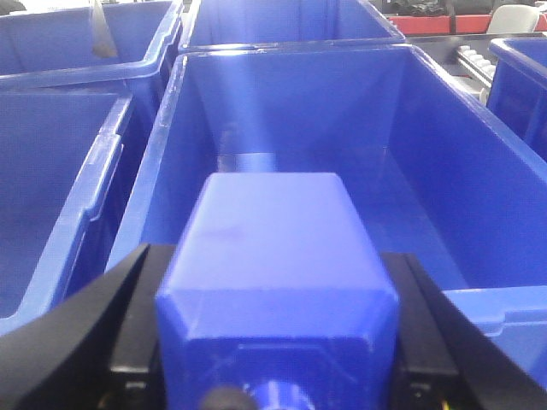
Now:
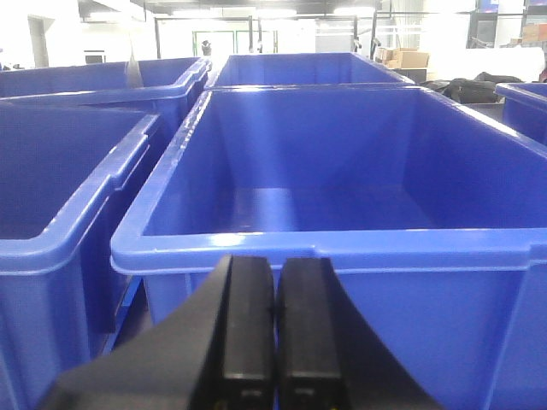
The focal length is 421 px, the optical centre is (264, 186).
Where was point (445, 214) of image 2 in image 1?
[428, 190]
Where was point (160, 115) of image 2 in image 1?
[132, 97]
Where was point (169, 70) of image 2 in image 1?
[140, 19]
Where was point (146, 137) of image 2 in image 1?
[119, 137]
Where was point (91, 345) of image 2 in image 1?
hidden
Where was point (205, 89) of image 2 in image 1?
[180, 51]
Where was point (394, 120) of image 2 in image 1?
[382, 82]
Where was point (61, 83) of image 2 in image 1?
[22, 35]
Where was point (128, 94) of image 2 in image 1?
[96, 74]
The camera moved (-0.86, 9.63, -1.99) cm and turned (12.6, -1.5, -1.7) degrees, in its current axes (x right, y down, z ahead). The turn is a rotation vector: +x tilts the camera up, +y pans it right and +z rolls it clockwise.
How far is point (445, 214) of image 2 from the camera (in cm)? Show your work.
Same point in image 1: (428, 190)
Lens distortion: small
Corrected for the turn = (428, 190) rotated by (-12.6, 1.5, 1.7) degrees = (444, 290)
Disparity in y = 290 − 214 = 76 px
Pixels from centre = 290 − 186 = 104 px
Depth = (focal length × move down − pixels from centre × move ahead) / disparity = (421 × 9.63 − 104 × (-1.99)) / 76 = (4054.23 − (-206.96)) / 76 = 4261.19 / 76 = 56.1 cm
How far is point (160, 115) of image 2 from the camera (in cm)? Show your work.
Same point in image 1: (132, 97)
Lens distortion: small
Corrected for the turn = (132, 97) rotated by (-12.6, 1.5, 1.7) degrees = (148, 188)
Disparity in y = 188 − 115 = 73 px
Pixels from centre = 188 − 186 = 2 px
Depth = (focal length × move down − pixels from centre × move ahead) / disparity = (421 × 9.63 − 2 × (-1.99)) / 73 = (4054.23 − (-3.98)) / 73 = 4058.21 / 73 = 55.6 cm
